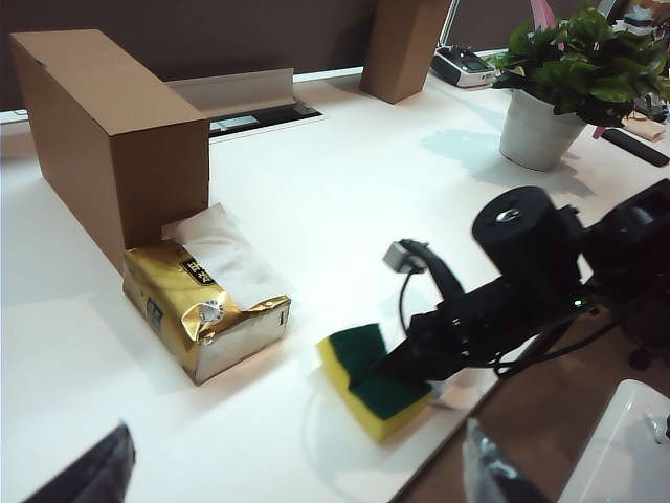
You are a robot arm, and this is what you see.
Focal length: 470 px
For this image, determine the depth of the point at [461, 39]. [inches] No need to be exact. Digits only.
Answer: 55
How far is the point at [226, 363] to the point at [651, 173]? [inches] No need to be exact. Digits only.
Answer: 42
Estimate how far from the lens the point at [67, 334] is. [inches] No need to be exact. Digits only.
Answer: 17
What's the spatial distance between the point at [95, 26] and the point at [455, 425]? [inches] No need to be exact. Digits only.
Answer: 27
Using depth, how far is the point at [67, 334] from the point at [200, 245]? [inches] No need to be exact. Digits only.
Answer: 6
